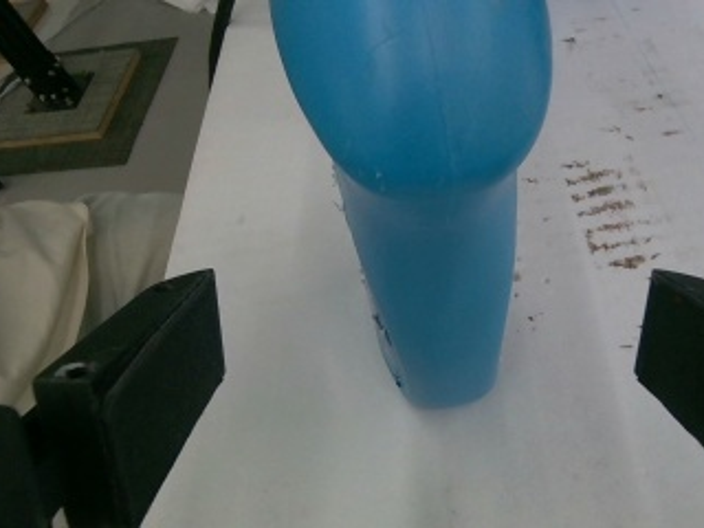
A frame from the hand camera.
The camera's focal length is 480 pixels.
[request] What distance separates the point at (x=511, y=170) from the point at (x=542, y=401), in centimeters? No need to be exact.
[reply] Roughly 14cm.
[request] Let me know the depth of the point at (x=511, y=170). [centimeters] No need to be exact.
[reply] Roughly 8cm.
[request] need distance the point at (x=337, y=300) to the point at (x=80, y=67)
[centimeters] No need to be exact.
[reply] Just about 176cm.
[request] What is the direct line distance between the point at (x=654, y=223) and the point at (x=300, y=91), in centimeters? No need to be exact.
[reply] 21cm or so.
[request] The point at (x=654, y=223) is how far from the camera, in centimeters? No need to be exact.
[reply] I'd say 23cm.
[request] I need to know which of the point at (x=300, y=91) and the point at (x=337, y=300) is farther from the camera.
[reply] The point at (x=337, y=300) is farther.
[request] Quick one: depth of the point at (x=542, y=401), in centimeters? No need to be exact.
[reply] I'd say 19cm.
